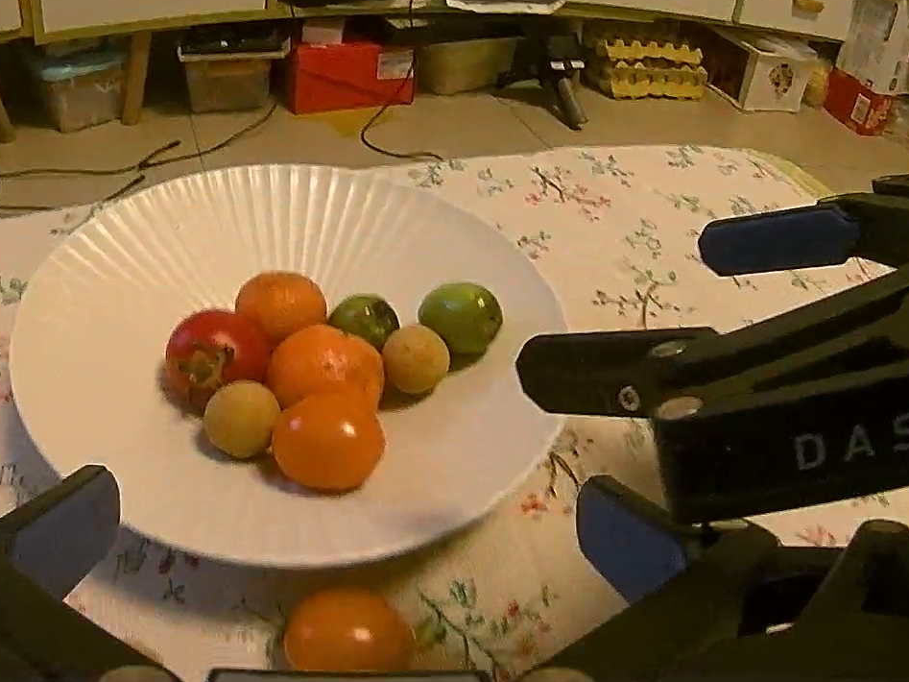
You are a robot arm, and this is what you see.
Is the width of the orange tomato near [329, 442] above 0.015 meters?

yes

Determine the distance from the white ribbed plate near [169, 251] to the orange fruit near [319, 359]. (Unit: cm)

About 10.2 centimeters.

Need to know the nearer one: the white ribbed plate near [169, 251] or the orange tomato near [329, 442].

The orange tomato, I think.

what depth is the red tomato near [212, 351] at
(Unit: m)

Depth: 0.248 meters.

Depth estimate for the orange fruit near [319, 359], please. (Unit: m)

Approximately 0.247 meters.

